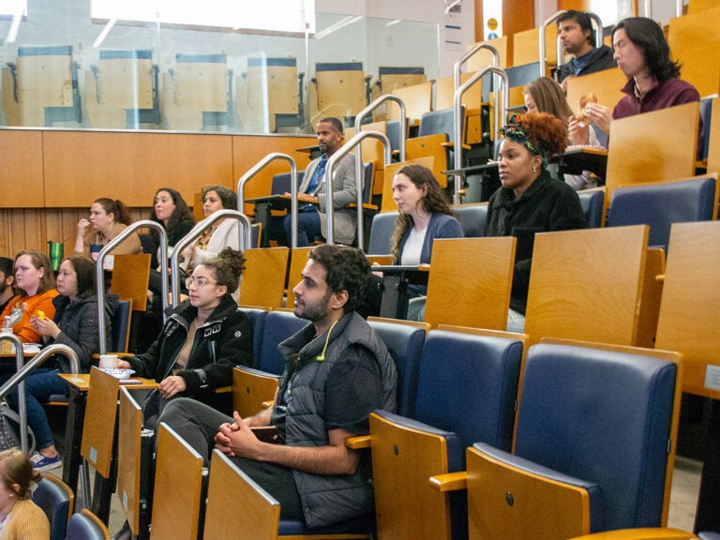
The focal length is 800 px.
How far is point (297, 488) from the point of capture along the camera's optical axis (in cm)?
173

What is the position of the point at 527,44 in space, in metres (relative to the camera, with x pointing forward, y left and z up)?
(5.44, -1.12, 1.51)

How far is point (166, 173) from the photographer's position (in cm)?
551

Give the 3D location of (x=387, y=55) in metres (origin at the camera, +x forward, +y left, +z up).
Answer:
(6.42, -0.22, 1.71)

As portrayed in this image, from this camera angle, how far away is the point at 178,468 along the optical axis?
1.46 meters

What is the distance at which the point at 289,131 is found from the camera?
594 centimetres

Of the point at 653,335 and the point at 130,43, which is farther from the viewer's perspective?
the point at 130,43

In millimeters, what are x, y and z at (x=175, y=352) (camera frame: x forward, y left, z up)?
(2753, 637, -287)

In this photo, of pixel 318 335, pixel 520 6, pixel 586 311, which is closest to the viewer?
pixel 586 311

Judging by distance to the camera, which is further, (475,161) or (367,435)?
(475,161)

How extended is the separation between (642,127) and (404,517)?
1.60 meters

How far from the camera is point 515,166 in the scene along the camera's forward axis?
239cm

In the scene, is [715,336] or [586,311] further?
[586,311]

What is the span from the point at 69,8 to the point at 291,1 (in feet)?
5.81

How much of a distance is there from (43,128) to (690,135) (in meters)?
4.17

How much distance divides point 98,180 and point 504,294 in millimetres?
4115

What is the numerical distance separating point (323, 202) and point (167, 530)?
2.69m

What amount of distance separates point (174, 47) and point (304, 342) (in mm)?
4152

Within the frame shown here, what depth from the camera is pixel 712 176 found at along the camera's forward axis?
2126 mm

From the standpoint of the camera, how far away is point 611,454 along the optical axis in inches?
49.0

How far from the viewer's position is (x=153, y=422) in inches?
95.3

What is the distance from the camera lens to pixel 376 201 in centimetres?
444

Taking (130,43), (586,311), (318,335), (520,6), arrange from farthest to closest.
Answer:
(520,6)
(130,43)
(318,335)
(586,311)
